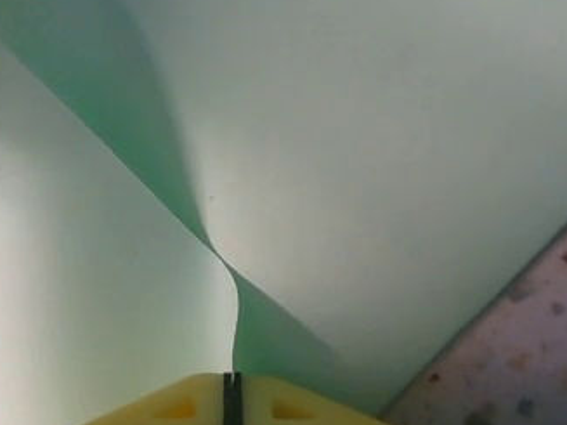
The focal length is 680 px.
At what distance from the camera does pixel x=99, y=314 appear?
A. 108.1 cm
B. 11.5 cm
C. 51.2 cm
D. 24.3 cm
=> B.
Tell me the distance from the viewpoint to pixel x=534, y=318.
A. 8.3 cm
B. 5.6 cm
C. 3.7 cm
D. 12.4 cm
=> A.
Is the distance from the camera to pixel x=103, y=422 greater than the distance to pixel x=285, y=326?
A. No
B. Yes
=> A.
